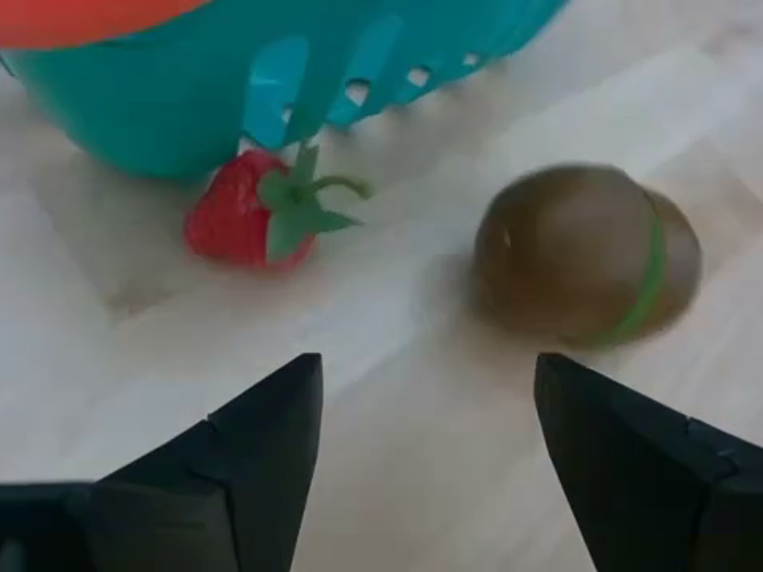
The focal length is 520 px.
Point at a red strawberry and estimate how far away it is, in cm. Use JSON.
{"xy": [258, 215], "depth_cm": 12.7}
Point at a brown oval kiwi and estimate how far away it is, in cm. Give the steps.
Pixel: (585, 256)
Endpoints: (472, 257), (701, 257)
Apparent size = 701 - 472 = 229 px
Physical size ~ 6.3 cm
Distance from the camera = focal length * physical size / apparent size = 520 * 6.3 / 229 = 14.3 cm
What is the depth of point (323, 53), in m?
0.119
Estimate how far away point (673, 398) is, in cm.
17.4
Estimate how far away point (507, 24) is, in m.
0.169
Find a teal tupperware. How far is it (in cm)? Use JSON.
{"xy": [194, 96], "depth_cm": 11.4}
